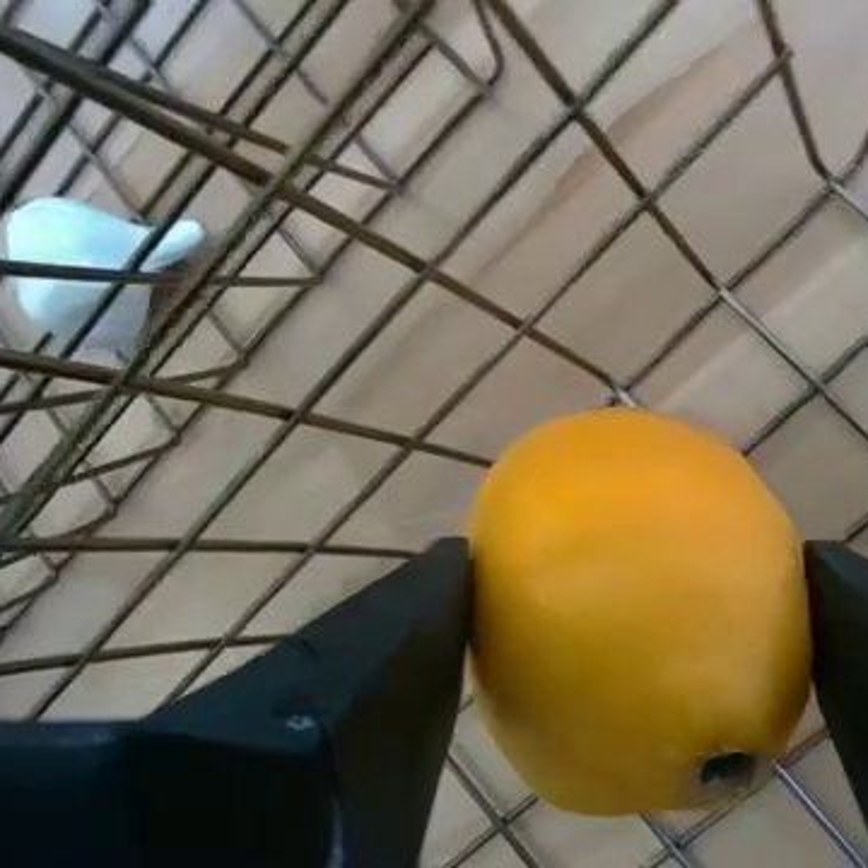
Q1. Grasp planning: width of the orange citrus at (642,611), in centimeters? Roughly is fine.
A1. 4 centimeters

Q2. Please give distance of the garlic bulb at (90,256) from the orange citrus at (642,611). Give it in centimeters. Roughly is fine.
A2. 17 centimeters

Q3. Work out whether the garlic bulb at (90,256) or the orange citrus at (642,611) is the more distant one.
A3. the garlic bulb

